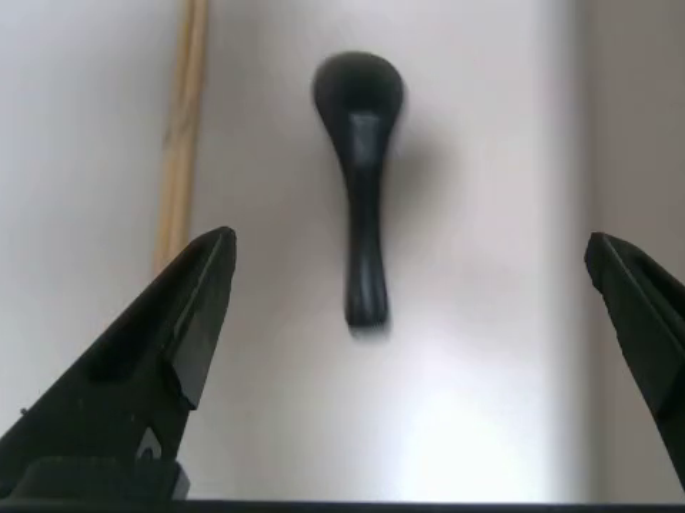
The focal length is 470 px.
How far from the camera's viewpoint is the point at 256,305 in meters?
0.237

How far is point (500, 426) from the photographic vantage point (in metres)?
0.245

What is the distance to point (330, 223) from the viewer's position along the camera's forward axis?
0.236m

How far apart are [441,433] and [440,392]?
23 millimetres

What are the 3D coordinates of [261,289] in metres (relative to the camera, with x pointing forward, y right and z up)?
(0.236, -0.040, -0.017)

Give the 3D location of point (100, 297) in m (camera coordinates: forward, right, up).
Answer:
(0.233, -0.116, -0.020)

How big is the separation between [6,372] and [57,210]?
81 mm

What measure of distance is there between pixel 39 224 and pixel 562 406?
28.1 cm

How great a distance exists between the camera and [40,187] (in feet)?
0.748

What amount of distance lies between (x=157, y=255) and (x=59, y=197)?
0.174 feet

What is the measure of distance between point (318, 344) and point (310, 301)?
0.077 feet

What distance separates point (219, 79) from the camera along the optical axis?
0.225 metres

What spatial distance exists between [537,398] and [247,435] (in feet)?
0.510

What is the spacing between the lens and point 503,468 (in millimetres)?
246

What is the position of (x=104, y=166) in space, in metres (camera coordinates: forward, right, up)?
(0.232, -0.114, 0.044)

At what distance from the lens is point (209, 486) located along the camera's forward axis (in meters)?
0.244

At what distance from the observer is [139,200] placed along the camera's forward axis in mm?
233

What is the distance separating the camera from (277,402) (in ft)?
0.796
